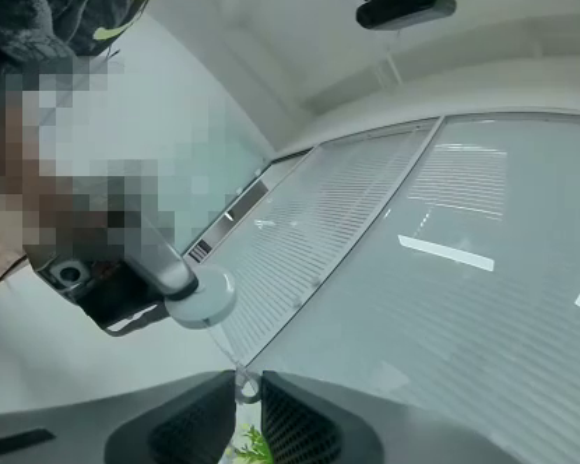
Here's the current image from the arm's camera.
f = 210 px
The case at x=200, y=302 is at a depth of 12.7 cm.
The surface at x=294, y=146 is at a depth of 223.5 cm.
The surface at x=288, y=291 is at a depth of 75.6 cm.
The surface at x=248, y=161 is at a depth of 243.2 cm.
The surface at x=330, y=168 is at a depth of 135.9 cm.
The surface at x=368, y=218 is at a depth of 79.2 cm.
